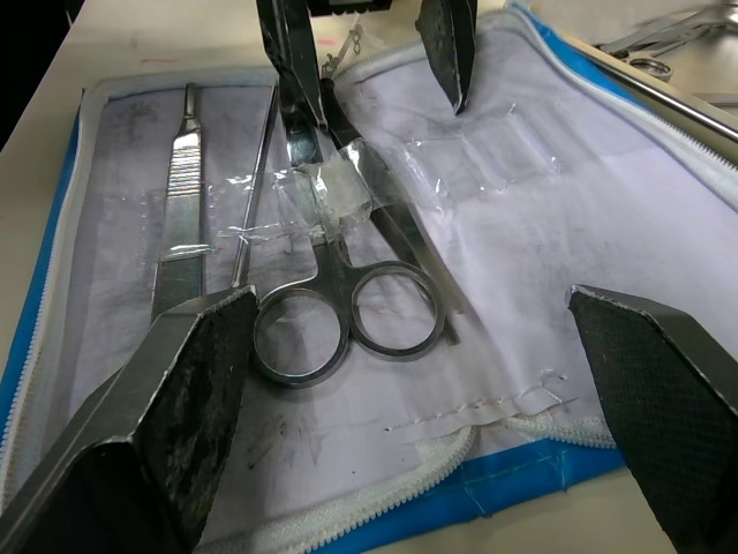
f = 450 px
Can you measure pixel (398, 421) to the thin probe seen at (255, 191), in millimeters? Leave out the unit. 74
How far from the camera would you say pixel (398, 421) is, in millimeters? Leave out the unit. 81
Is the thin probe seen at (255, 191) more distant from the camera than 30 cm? no
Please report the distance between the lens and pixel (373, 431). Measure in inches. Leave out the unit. 3.2
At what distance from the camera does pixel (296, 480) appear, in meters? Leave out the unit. 0.075
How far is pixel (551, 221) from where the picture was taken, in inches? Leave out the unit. 4.4
